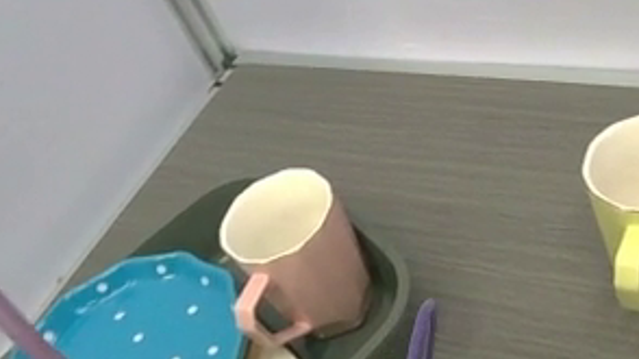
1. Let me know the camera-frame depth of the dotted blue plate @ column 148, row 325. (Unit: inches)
24.5 inches.
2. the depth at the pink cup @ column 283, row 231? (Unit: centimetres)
59.3 centimetres.
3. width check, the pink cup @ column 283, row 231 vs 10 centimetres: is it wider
No.
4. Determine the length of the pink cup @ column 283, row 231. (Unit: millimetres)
116 millimetres.
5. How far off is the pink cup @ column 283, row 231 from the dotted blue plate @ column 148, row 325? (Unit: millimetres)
126 millimetres.
